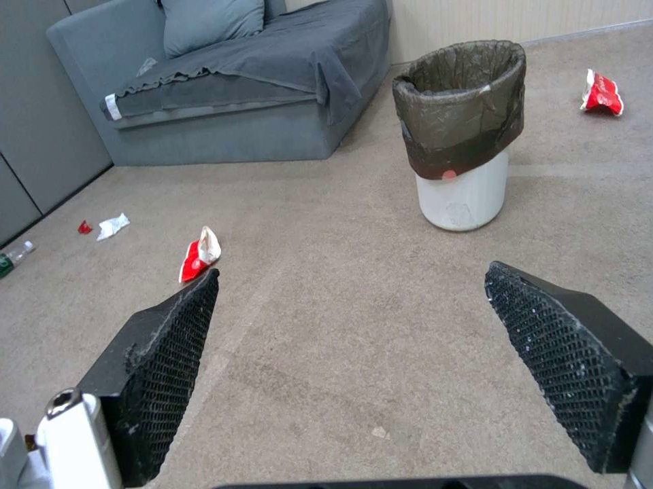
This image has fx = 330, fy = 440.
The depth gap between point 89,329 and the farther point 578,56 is 13.7 inches.
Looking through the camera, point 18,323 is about 38.2 inches away.
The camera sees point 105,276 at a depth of 40.4 inches.
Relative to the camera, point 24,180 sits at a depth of 59.7 inches.
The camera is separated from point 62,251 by 48.3 inches.
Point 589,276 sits 22.8 inches from the camera.
